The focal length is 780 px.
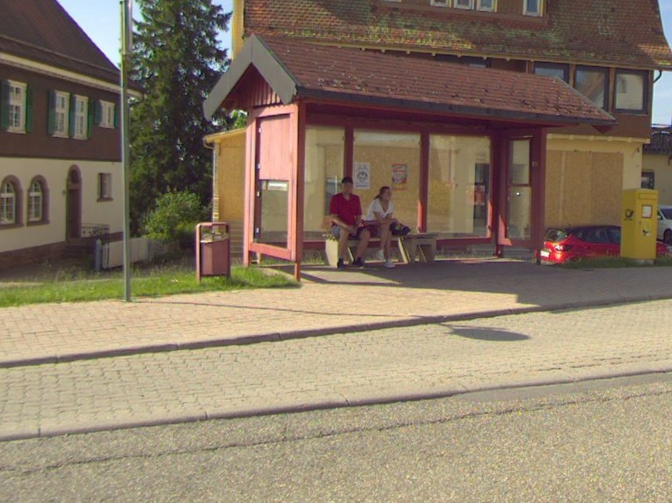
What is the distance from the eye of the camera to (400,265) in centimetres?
1189

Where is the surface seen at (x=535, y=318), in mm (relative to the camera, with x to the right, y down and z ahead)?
(2267, 736, 8701)

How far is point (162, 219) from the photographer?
50.3 meters

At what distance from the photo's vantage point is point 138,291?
30.5 feet

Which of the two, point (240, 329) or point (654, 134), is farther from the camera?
point (654, 134)

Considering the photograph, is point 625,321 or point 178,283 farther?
point 178,283

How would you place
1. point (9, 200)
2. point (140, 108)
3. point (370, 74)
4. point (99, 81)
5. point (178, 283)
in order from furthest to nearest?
point (140, 108) → point (99, 81) → point (9, 200) → point (370, 74) → point (178, 283)

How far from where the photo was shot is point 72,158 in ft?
122

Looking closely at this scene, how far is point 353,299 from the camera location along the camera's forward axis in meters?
9.26

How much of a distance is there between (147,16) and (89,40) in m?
15.5

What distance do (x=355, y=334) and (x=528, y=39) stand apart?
69.7 ft

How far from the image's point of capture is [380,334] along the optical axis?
7877 mm

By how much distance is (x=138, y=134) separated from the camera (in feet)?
173

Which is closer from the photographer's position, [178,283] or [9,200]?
[178,283]

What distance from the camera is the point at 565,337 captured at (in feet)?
25.6

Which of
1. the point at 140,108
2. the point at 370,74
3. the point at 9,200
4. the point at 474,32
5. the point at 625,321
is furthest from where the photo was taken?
the point at 140,108

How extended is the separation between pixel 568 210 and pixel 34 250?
21911mm

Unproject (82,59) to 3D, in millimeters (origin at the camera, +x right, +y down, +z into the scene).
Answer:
(-11673, -8662, 37362)

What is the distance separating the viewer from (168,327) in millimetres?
7718

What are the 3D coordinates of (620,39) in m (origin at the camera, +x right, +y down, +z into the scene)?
(10.49, -7.51, 27.49)

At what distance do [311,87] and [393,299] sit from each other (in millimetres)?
2727

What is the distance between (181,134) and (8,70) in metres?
23.1

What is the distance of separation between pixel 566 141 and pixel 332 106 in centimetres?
1741
